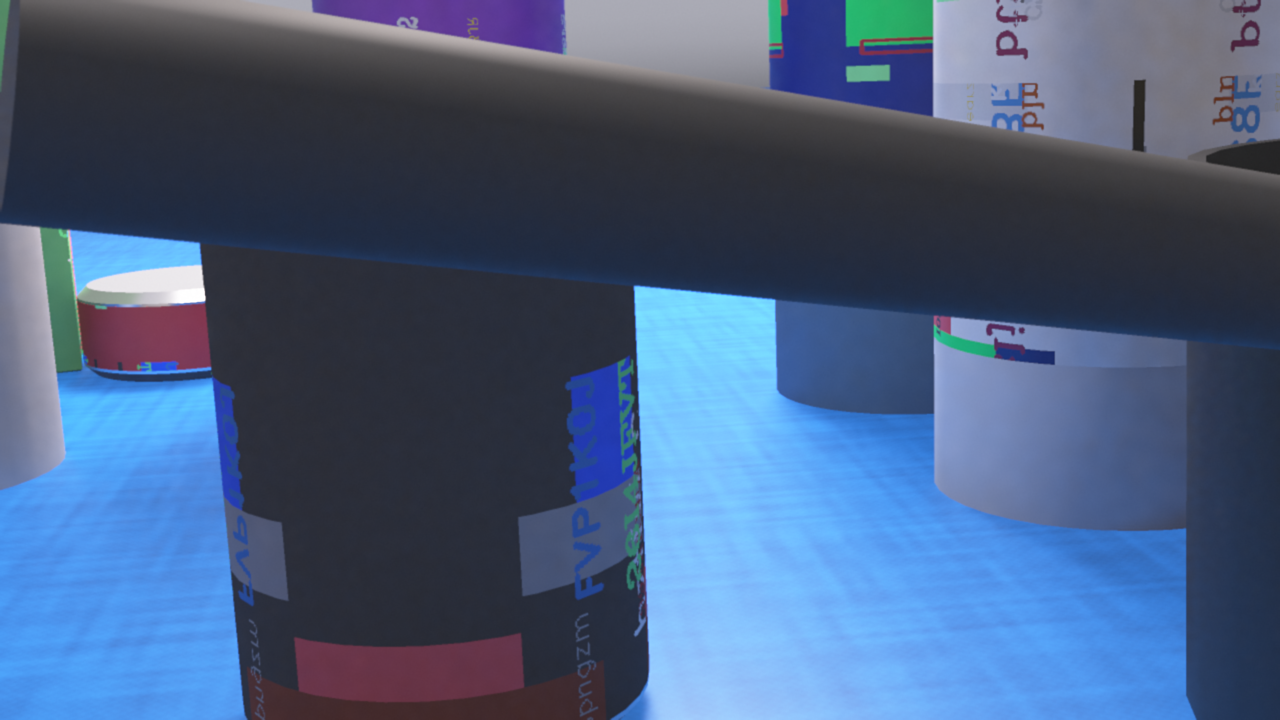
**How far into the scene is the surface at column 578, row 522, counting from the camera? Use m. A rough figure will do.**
0.25 metres

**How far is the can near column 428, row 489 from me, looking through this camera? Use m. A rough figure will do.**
0.24 metres

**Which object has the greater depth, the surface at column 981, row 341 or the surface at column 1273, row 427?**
the surface at column 981, row 341

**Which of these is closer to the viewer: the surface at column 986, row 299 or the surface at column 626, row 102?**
the surface at column 626, row 102

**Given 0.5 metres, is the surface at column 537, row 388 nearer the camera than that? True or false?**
true

